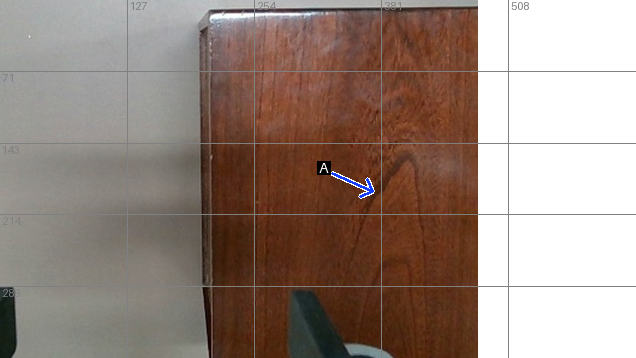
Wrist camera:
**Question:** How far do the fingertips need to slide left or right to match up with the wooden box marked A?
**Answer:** 6.4 inches to the right

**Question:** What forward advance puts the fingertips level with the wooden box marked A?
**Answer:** roughly 8.2 inches

